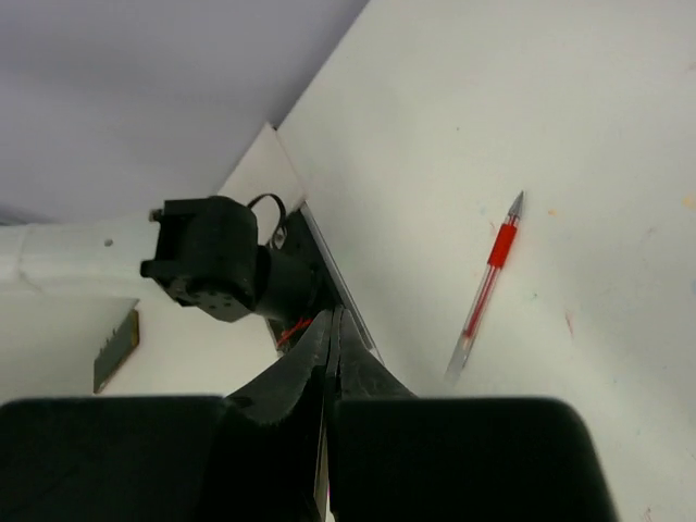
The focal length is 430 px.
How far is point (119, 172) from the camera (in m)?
0.568
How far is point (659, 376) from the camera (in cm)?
20.8
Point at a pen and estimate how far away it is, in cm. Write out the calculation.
Pixel: (506, 234)
Opposite edges: (449, 383), (523, 191)
Size in pixels = √((523 - 449)² + (383 - 191)²) = 206 px
Physical size ≈ 13.9 cm
Depth = focal length · physical size / size in pixels = 430 · 13.9 / 206 = 29.0 cm
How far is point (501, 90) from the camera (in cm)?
32.9
